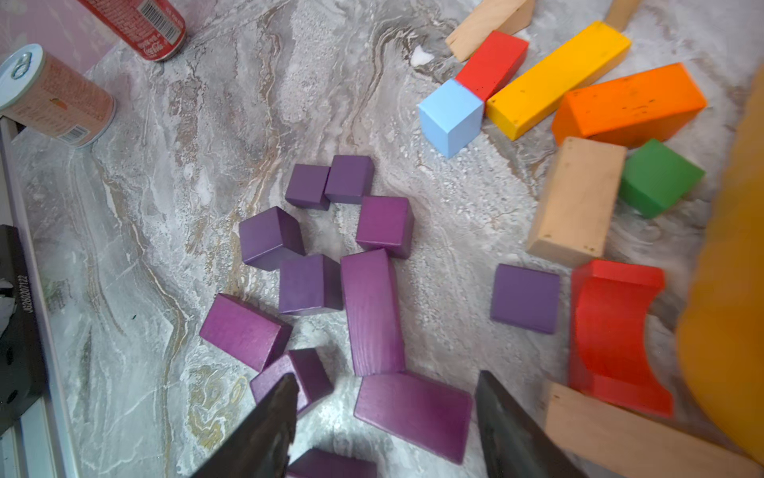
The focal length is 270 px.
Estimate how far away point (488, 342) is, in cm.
15.6
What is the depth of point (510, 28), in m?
0.207
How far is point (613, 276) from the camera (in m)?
0.126
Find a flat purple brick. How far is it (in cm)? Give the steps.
Pixel: (412, 413)
Edges: (360, 387), (468, 430)
Span in the image = √((468 − 360)² + (430 − 387)²) = 116 px
Real span ≈ 5.9 cm
Depth = focal length × real span / span in the image = 270 × 5.9 / 116 = 13.7 cm
